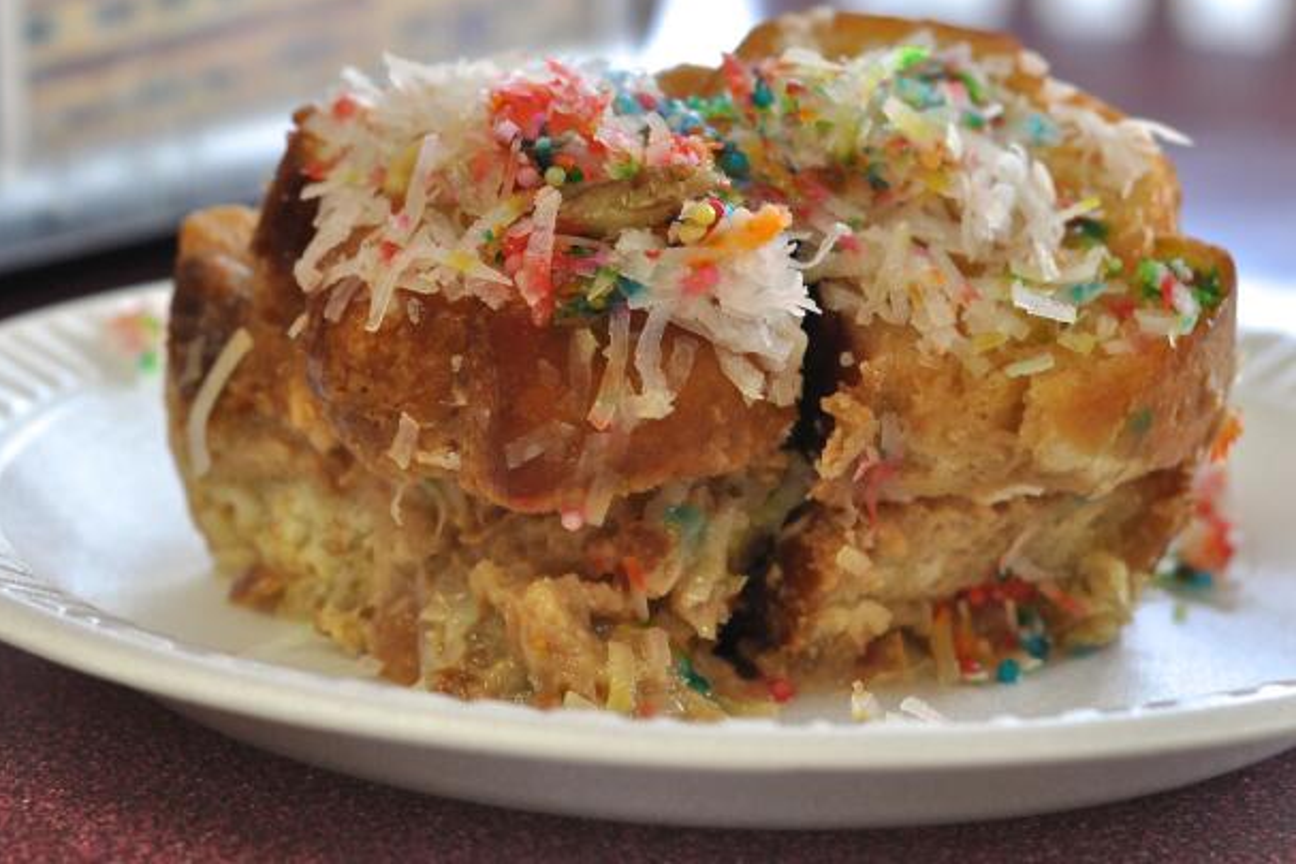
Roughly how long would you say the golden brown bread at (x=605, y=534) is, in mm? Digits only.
130
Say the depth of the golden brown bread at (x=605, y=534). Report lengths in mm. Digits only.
496
